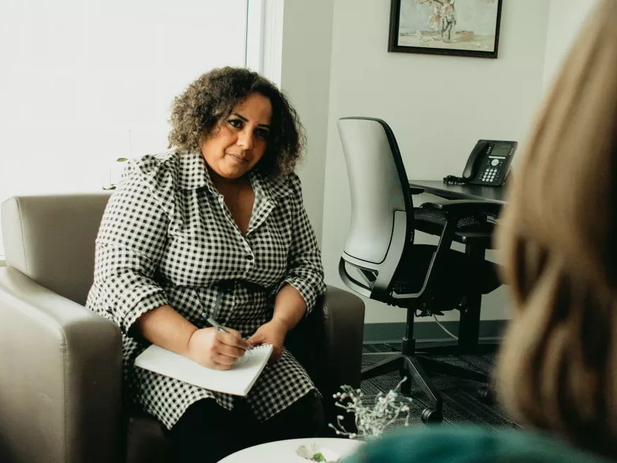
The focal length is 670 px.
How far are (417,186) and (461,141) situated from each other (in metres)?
0.63

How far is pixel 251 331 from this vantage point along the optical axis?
1.74 metres

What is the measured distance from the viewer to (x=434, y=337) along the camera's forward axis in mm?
3545

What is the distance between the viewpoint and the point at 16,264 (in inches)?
71.9

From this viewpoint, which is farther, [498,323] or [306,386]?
[498,323]

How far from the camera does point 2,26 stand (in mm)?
2468

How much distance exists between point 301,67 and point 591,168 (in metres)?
2.73

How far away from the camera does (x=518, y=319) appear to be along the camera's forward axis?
1.04 ft

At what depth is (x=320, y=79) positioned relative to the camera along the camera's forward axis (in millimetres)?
2959

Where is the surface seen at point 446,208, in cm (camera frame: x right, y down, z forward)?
(47, -8, 229)

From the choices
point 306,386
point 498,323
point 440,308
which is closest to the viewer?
point 306,386

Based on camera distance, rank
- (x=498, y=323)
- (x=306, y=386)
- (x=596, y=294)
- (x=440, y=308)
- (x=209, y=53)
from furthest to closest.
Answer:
(x=498, y=323)
(x=209, y=53)
(x=440, y=308)
(x=306, y=386)
(x=596, y=294)

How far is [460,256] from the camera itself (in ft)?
8.40

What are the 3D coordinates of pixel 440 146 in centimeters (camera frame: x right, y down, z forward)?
(65, -42, 336)

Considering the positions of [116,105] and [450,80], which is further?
[450,80]

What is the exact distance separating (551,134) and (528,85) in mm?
3441

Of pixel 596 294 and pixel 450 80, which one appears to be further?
pixel 450 80

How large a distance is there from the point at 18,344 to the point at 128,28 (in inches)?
64.0

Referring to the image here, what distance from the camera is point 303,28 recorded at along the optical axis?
288 centimetres

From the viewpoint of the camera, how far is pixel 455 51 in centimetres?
330

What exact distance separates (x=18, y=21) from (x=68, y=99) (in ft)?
1.08

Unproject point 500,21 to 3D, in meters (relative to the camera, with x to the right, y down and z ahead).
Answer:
(0.95, -1.04, 3.38)

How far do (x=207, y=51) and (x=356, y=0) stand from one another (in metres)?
0.74
